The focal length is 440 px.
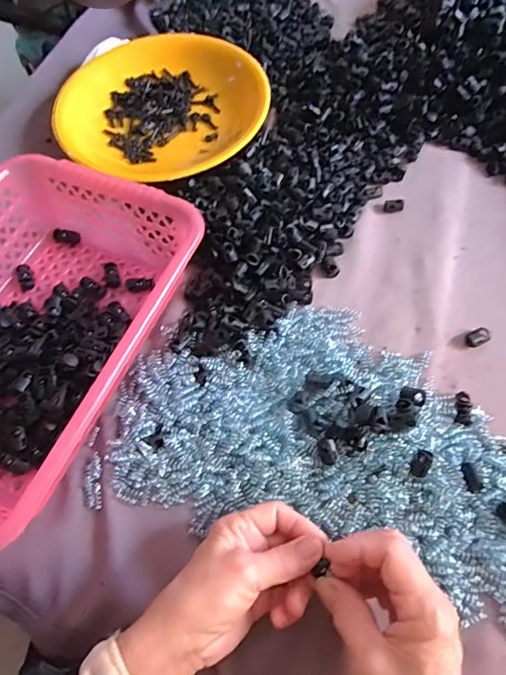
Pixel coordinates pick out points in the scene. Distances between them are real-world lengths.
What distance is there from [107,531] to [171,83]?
20.44 inches

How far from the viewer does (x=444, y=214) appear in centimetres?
45.9

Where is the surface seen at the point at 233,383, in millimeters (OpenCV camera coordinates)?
(-17, 39, 380)

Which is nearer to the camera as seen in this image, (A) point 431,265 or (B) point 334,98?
(A) point 431,265

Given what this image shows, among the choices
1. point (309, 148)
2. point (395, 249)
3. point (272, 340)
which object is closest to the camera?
point (272, 340)

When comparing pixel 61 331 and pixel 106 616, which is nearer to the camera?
pixel 106 616

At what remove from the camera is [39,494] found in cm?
28.9

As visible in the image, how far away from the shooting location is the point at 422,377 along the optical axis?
0.380m

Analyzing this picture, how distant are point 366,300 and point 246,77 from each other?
0.297 meters

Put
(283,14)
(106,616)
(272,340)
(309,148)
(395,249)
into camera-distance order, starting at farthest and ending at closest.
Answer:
(283,14) → (309,148) → (395,249) → (272,340) → (106,616)

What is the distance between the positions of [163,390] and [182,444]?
5.1cm

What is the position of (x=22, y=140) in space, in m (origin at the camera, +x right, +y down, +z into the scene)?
(-0.295, -0.253, 0.567)

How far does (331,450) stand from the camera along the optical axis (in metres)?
0.342

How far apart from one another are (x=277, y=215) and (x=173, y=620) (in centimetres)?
34.3

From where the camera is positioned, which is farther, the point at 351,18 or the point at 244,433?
the point at 351,18

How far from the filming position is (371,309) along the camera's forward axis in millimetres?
417

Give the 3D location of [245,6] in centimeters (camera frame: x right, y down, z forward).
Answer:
(-1.0, -45.6, 61.0)

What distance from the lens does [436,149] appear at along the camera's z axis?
1.656ft

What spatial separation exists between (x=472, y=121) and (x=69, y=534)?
57.4 cm

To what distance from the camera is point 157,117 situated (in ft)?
1.772

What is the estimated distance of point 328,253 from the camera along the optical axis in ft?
1.443

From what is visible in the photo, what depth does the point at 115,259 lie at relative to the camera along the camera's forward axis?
45.6 cm

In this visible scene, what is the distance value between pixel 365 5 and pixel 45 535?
769 mm
